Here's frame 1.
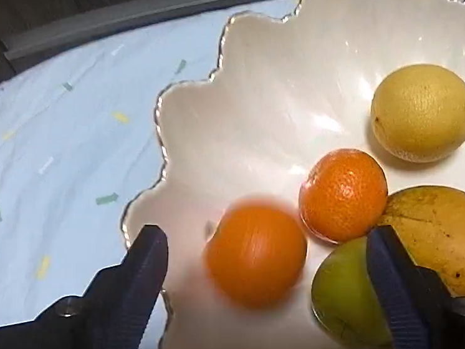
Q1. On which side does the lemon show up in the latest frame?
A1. Right.

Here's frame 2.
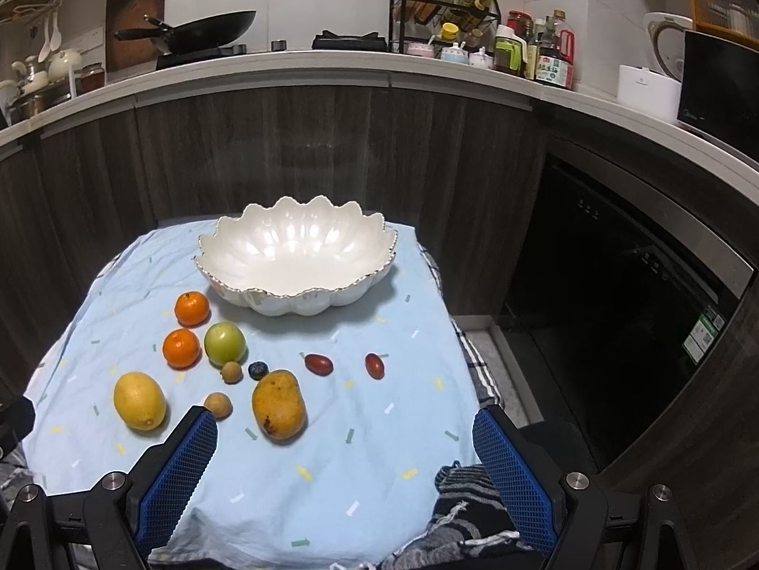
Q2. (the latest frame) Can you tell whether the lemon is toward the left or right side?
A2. Left.

